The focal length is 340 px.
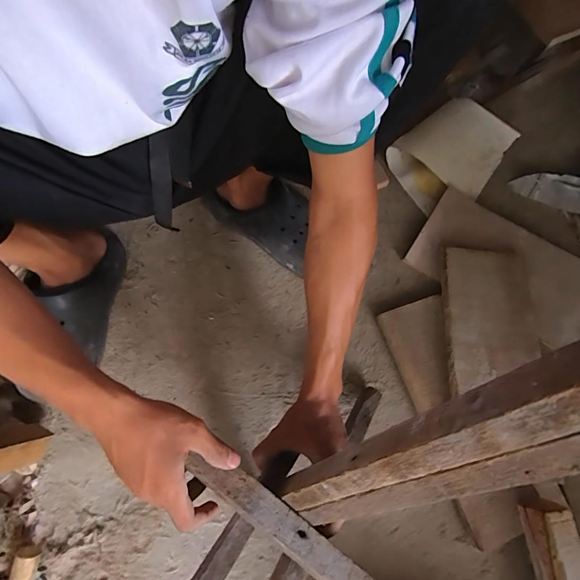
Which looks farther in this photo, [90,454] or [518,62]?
[518,62]

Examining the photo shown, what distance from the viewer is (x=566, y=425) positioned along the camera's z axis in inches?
6.04

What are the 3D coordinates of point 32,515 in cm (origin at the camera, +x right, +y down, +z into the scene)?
(-35.9, 31.4, 46.8)

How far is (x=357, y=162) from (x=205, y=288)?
364 mm

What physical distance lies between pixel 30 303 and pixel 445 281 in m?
0.562

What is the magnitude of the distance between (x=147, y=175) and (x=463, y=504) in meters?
0.613

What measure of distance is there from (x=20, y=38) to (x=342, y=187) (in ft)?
0.843

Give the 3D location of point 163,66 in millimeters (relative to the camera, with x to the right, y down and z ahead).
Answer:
(-98, -173, 260)

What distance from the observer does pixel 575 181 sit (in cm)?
62.9

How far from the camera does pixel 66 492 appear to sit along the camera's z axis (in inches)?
19.24

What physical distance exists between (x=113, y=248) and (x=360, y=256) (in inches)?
17.02

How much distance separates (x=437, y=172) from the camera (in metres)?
0.614

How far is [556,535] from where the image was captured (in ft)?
1.406

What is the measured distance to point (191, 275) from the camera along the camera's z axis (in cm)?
59.5

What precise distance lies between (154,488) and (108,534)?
289 millimetres

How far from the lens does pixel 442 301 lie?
557 millimetres

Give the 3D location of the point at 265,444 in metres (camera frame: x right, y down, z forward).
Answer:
(-0.029, 0.184, 0.398)

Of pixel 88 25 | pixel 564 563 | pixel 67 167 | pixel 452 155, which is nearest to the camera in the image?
pixel 88 25

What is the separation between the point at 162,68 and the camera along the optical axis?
0.261m

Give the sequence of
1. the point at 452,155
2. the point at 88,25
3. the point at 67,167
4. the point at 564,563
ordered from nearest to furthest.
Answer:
the point at 88,25 < the point at 67,167 < the point at 564,563 < the point at 452,155

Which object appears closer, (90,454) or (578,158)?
(90,454)

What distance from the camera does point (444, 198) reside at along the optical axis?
61.7 cm

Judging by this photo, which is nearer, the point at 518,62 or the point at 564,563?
the point at 564,563
